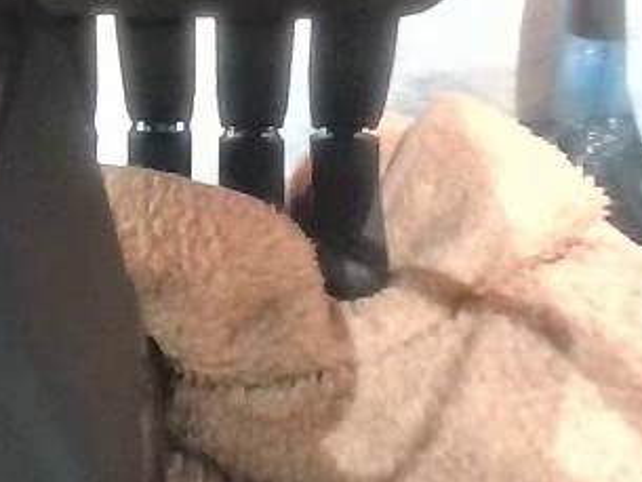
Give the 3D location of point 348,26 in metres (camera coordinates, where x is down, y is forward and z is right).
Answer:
(-0.032, 0.094, 0.004)

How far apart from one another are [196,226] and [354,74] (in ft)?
0.140

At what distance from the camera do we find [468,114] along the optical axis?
107 mm

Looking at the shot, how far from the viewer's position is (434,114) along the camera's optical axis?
0.111 meters

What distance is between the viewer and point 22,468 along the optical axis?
68mm

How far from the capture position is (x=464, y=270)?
0.322 ft

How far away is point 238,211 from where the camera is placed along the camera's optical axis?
7.8 cm

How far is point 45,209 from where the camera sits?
60 mm

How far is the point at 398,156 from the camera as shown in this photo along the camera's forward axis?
10.9 cm

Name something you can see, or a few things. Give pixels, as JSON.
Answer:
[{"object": "tan cloth", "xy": [476, 405]}]

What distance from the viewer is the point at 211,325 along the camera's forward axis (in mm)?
76

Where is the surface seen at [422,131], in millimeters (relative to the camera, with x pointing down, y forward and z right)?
(-19, 110, 16)
